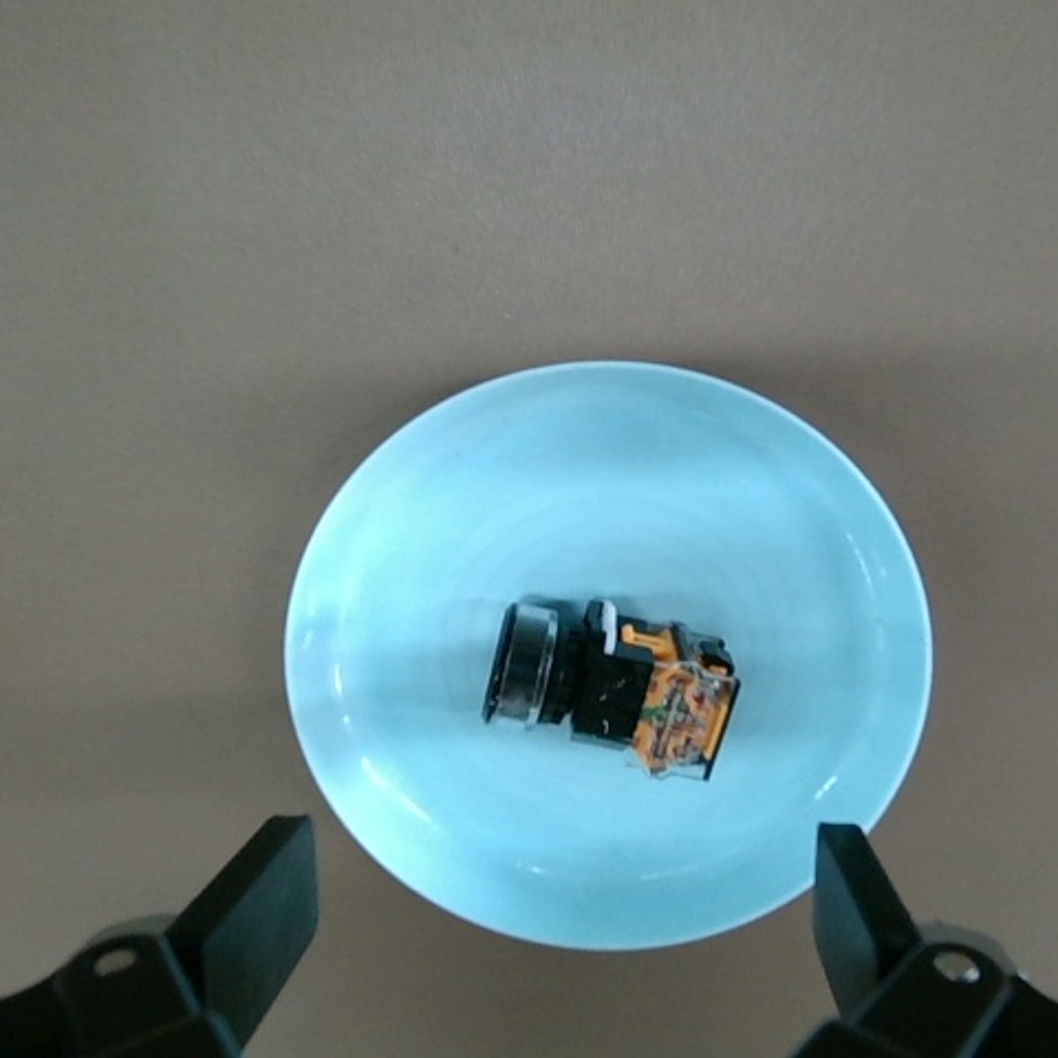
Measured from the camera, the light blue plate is 252mm away.
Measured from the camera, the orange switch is 233mm away.
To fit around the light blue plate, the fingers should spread 185mm.
